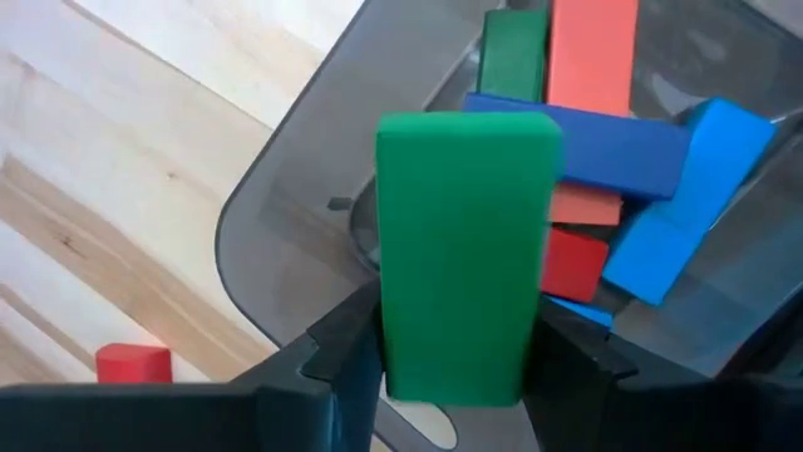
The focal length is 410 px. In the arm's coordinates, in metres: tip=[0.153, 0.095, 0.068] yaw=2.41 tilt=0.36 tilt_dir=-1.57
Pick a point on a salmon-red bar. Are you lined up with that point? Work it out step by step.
Salmon-red bar: pixel (592, 57)
Spot straight below the gripper: (446, 298)
Offset right in the image: about 0.043 m
Offset up in the image: about 0.078 m
Image right, in the arm's axes = (cos(yaw), sin(yaw)) = (cos(2.41), sin(2.41)) = (-0.744, 0.668)
Image up, in the arm's axes = (-sin(yaw), cos(yaw)) = (-0.668, -0.744)
Move = offset right * image right + offset up * image up = 0.043 * (-0.744, 0.668) + 0.078 * (-0.668, -0.744) = (-0.084, -0.029) m
Goal = tip + move = (0.153, 0.095) + (-0.084, -0.029) = (0.069, 0.066) m
Length of the move = sqrt((-0.084)^2 + (-0.029)^2) = 0.089 m
Lined up (within 0.02 m)? 0.089 >= 0.02, so no
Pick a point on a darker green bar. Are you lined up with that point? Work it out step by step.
Darker green bar: pixel (515, 57)
Spot straight below the gripper: (446, 298)
Offset right in the image: about 0.016 m
Offset up in the image: about 0.080 m
Image right, in the arm's axes = (cos(yaw), sin(yaw)) = (cos(2.41), sin(2.41)) = (-0.744, 0.668)
Image up, in the arm's axes = (-sin(yaw), cos(yaw)) = (-0.668, -0.744)
Move = offset right * image right + offset up * image up = 0.016 * (-0.744, 0.668) + 0.080 * (-0.668, -0.744) = (-0.065, -0.049) m
Goal = tip + move = (0.153, 0.095) + (-0.065, -0.049) = (0.088, 0.046) m
Length of the move = sqrt((-0.065)^2 + (-0.049)^2) = 0.081 m
Lined up (within 0.02 m)? 0.081 >= 0.02, so no
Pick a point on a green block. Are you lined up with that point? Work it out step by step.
Green block: pixel (467, 251)
Spot straight below the gripper: (446, 298)
Offset right in the image: about 0.007 m
Offset up in the image: about 0.017 m
Image right, in the arm's axes = (cos(yaw), sin(yaw)) = (cos(2.41), sin(2.41)) = (-0.744, 0.668)
Image up, in the arm's axes = (-sin(yaw), cos(yaw)) = (-0.668, -0.744)
Move = offset right * image right + offset up * image up = 0.007 * (-0.744, 0.668) + 0.017 * (-0.668, -0.744) = (-0.017, -0.008) m
Goal = tip + move = (0.153, 0.095) + (-0.017, -0.008) = (0.136, 0.087) m
Length of the move = sqrt((-0.017)^2 + (-0.008)^2) = 0.019 m
Lined up (within 0.02 m)? 0.019 < 0.02, so yes
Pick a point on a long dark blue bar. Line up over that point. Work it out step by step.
Long dark blue bar: pixel (590, 148)
Spot straight below the gripper: (446, 298)
Offset right in the image: about 0.042 m
Offset up in the image: about 0.043 m
Image right, in the arm's axes = (cos(yaw), sin(yaw)) = (cos(2.41), sin(2.41)) = (-0.744, 0.668)
Image up, in the arm's axes = (-sin(yaw), cos(yaw)) = (-0.668, -0.744)
Move = offset right * image right + offset up * image up = 0.042 * (-0.744, 0.668) + 0.043 * (-0.668, -0.744) = (-0.060, -0.004) m
Goal = tip + move = (0.153, 0.095) + (-0.060, -0.004) = (0.093, 0.091) m
Length of the move = sqrt((-0.060)^2 + (-0.004)^2) = 0.060 m
Lined up to begin with (within 0.02 m)? 0.060 >= 0.02, so no
